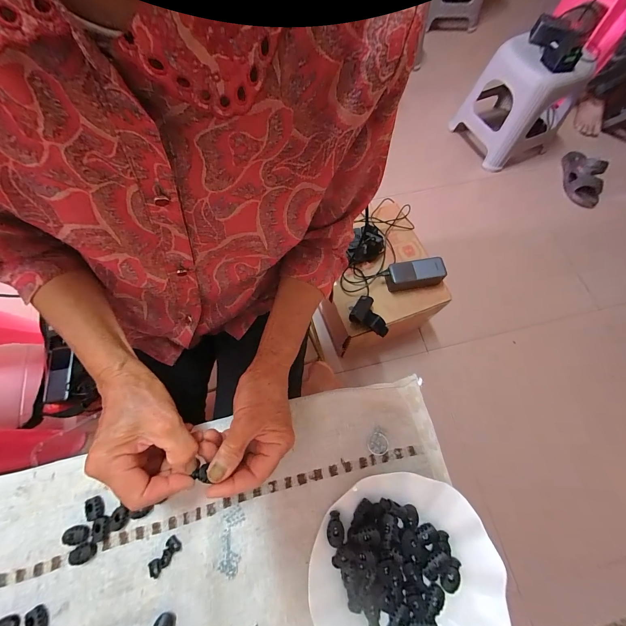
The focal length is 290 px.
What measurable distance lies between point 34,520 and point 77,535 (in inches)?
2.17

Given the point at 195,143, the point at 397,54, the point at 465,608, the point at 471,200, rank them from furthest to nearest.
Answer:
the point at 471,200, the point at 465,608, the point at 195,143, the point at 397,54

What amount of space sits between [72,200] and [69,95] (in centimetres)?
8.4

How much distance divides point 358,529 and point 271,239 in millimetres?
303

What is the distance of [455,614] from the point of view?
27.5 cm

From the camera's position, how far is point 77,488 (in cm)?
31.7

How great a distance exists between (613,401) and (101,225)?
1676 mm

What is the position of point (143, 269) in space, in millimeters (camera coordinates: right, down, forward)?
(-169, -43, 287)

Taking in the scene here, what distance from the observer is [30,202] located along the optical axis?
0.731ft

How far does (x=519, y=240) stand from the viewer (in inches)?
47.20

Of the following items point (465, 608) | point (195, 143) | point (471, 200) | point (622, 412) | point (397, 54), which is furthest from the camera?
point (471, 200)

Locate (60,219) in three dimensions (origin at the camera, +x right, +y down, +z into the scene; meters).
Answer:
(-0.208, -0.077, 0.237)

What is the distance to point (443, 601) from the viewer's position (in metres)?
0.280

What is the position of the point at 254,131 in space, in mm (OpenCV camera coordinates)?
(-43, -133, 210)

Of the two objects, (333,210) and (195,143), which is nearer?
(195,143)

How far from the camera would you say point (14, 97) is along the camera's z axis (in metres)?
0.162

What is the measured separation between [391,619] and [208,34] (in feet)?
1.546

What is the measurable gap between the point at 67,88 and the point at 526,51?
1339mm

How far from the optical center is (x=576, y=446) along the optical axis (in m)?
1.230

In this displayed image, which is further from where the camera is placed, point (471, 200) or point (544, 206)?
point (471, 200)

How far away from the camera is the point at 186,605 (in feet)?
0.931

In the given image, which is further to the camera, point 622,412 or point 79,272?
point 622,412

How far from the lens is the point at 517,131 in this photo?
1.009 meters
